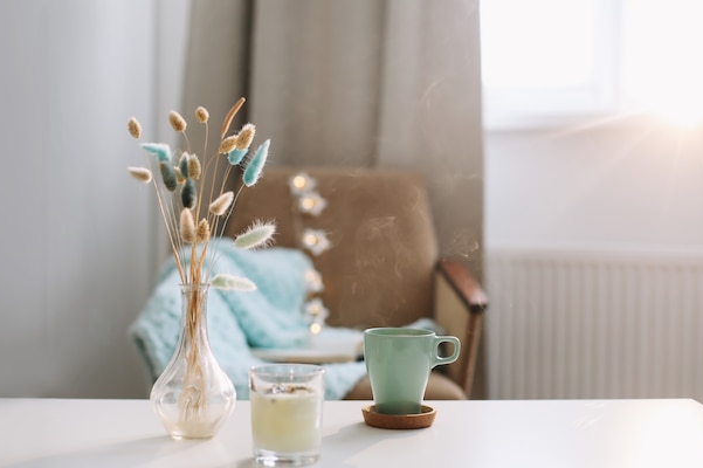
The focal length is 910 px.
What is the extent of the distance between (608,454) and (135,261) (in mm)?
1634

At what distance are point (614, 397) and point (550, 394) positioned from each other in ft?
0.49

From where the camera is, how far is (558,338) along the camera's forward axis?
7.09 ft

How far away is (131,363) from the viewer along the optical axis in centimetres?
216

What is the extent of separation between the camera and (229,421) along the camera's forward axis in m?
0.88

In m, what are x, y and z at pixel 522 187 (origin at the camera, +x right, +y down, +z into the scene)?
(0.42, -0.11, 2.24)

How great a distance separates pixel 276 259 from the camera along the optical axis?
6.13ft

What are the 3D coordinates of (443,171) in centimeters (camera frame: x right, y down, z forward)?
(22, -15, 216)

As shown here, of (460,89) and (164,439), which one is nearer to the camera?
(164,439)

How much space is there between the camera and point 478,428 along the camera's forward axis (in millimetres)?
846

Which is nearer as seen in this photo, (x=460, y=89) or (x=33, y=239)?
(x=33, y=239)

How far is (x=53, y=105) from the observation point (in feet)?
5.94

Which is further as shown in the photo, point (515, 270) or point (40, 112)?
point (515, 270)

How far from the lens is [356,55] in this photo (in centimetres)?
219

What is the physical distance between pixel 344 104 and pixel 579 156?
0.58m

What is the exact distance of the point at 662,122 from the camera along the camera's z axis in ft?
7.00

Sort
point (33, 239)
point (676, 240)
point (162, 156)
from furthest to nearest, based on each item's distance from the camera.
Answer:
point (676, 240), point (33, 239), point (162, 156)

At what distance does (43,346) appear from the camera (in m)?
1.81

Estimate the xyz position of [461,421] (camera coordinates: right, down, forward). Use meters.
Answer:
(0.11, 0.18, 0.87)

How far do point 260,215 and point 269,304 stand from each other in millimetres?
261

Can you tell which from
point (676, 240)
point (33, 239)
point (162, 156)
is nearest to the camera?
point (162, 156)

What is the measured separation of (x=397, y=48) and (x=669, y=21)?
0.66m

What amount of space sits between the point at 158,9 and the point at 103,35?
0.95 feet
